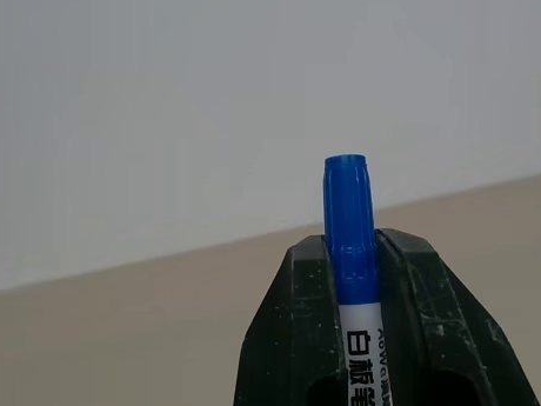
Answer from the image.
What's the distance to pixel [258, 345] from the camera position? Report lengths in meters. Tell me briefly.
From the lens, pixel [258, 345] is about 0.068 meters away.
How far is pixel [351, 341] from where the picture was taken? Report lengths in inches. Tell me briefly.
The depth of pixel [351, 341] is 3.5 inches.
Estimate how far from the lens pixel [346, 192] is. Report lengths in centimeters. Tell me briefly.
The camera sees pixel [346, 192] at a depth of 9.7 centimeters.
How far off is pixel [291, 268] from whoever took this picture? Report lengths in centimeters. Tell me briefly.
In this image, the depth of pixel [291, 268] is roughly 8.1 centimeters.
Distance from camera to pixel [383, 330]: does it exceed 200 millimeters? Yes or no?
No.
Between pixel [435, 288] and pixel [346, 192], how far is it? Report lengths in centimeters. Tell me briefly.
The actual distance between pixel [346, 192] and pixel [435, 288] is close to 3.2 centimeters.
